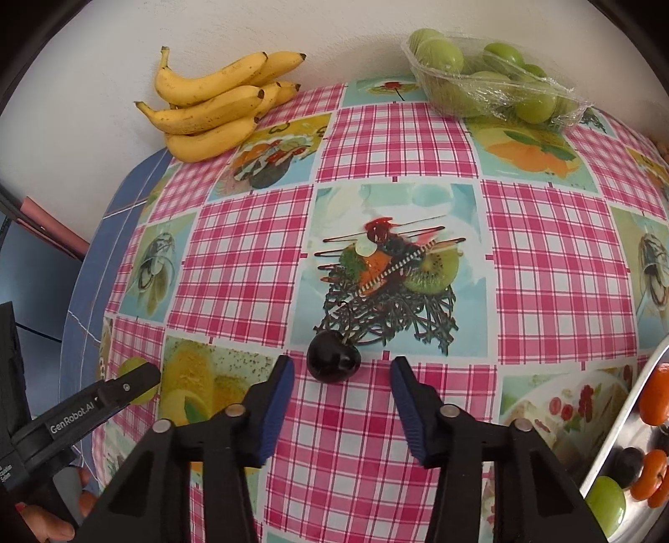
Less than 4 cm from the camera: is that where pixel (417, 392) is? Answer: nope
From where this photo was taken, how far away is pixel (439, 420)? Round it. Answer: It's 7 cm away.
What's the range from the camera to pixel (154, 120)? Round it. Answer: I'd estimate 21 cm.
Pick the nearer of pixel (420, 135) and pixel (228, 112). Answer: Pixel (420, 135) is closer to the camera.
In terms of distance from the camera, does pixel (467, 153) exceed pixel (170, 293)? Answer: nope
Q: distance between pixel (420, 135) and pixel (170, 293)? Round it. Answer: Roughly 26 cm in a straight line.
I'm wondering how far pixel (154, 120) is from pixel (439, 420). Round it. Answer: I get 41 cm.
